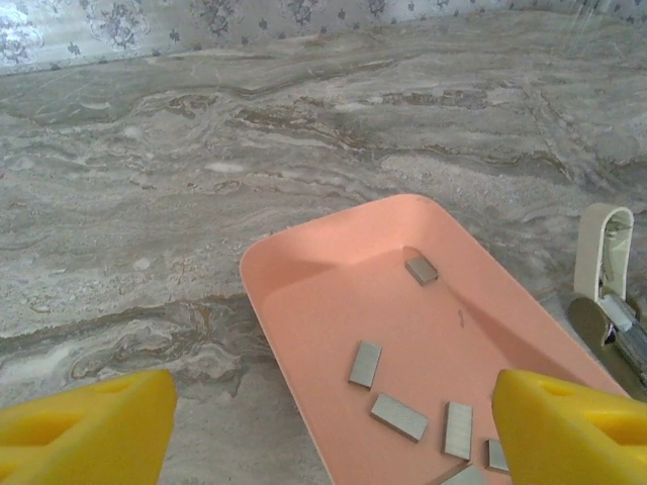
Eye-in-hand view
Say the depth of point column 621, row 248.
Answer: ~22.0 cm.
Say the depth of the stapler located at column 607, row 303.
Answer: ~22.8 cm.
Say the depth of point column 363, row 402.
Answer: ~20.7 cm.
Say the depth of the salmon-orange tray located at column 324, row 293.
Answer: ~25.3 cm.
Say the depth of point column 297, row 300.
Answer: ~24.8 cm.
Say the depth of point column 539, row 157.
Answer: ~36.5 cm.
